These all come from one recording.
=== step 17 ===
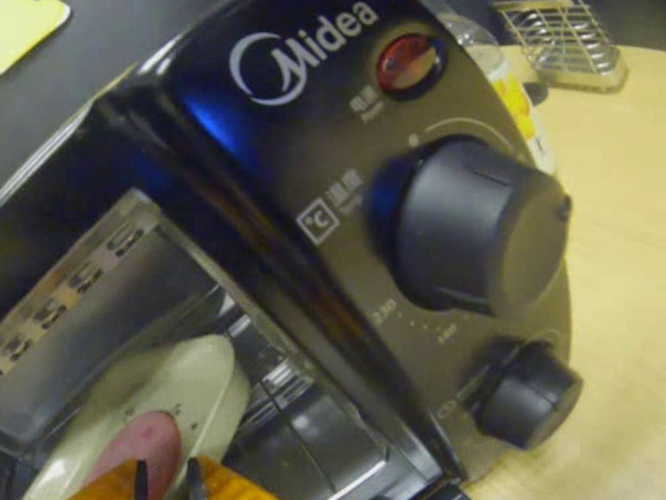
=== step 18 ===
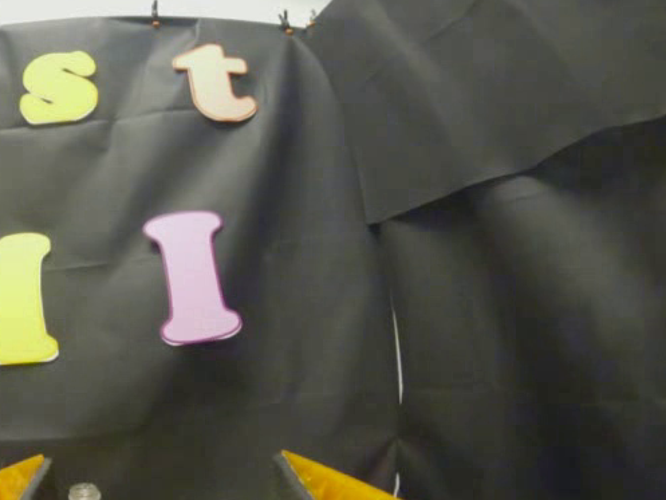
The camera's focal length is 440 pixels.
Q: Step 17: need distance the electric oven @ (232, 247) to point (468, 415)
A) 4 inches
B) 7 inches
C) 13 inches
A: A
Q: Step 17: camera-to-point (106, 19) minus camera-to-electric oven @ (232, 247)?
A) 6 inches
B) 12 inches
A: B
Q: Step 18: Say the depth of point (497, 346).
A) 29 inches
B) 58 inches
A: A
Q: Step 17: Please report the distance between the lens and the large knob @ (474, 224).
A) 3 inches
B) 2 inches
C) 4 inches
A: A
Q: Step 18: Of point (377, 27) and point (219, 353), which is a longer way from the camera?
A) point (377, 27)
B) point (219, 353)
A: A
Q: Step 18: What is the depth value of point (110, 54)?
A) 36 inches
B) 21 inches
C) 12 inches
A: A
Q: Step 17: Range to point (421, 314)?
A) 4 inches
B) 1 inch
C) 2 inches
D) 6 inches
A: A
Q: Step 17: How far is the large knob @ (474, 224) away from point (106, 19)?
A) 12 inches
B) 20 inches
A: B
